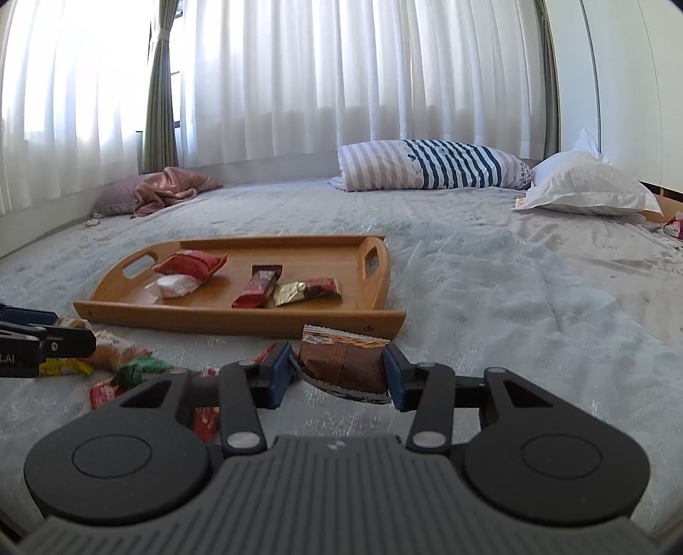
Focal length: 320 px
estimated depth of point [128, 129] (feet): 4.2
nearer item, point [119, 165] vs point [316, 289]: point [316, 289]
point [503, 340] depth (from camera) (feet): 0.8
